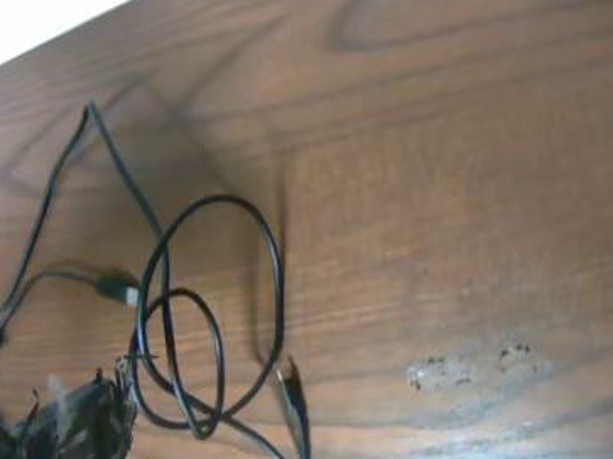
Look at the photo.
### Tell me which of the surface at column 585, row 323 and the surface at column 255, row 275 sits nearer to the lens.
the surface at column 585, row 323

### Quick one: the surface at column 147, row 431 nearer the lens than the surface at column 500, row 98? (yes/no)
no

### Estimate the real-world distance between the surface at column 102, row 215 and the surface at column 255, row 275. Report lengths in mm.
153 millimetres

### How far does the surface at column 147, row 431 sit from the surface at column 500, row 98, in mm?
333 millimetres

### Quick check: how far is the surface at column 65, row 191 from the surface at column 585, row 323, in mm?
405 millimetres

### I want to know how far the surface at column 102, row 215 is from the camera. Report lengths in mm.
453 millimetres

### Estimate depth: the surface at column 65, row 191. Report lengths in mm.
476 millimetres

